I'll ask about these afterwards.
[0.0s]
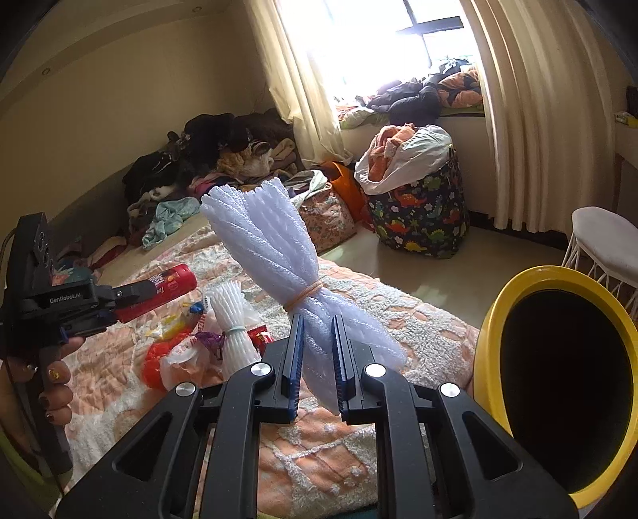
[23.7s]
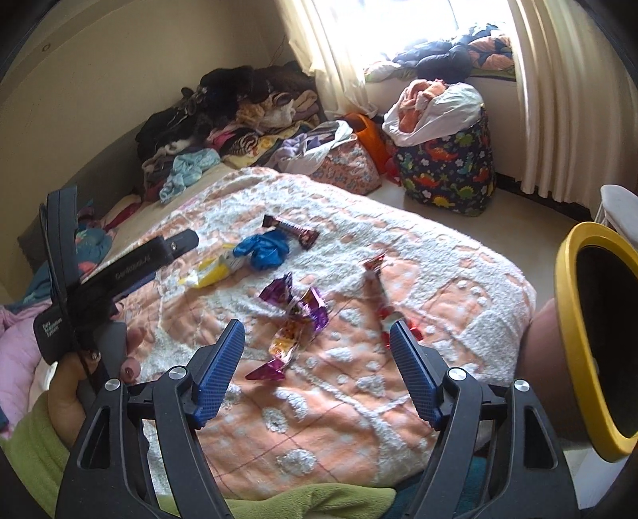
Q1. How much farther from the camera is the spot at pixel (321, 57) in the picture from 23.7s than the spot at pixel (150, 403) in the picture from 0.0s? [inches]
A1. 41.5

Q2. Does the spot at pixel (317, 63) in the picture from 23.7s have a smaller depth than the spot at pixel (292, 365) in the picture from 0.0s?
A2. Nope

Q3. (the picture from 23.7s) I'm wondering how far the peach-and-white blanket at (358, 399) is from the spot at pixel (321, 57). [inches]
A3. 75.3

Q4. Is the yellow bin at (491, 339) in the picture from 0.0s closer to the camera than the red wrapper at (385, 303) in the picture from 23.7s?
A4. Yep

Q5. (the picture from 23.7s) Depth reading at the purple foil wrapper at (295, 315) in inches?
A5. 9.6

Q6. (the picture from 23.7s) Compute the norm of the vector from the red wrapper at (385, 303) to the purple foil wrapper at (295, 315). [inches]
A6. 3.5

